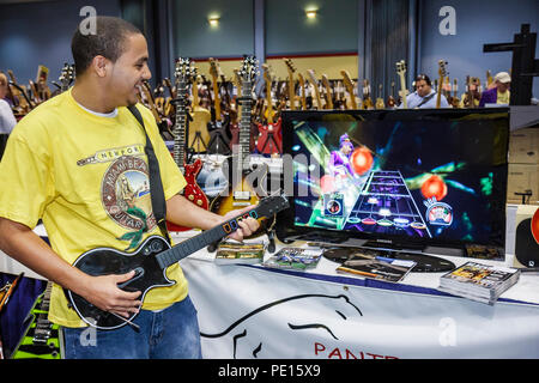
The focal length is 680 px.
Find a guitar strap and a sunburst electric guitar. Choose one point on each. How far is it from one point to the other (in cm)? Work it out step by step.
Guitar strap: at (153, 178), depth: about 216.5 cm
Sunburst electric guitar: at (238, 162), depth: about 309.2 cm
Gap across the image: about 24.9 cm
Depth gap = 309.2 - 216.5 = 92.7 cm
Total distance = sqrt(gap across the image^2 + depth gap^2) = sqrt(24.9^2 + 92.7^2) = 96.0 cm
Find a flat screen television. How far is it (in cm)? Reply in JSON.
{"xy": [397, 177], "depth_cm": 247.8}
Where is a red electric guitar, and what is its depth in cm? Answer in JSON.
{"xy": [180, 140], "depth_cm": 342.9}
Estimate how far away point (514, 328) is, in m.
2.24
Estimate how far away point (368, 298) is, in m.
2.42
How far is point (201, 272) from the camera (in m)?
2.68
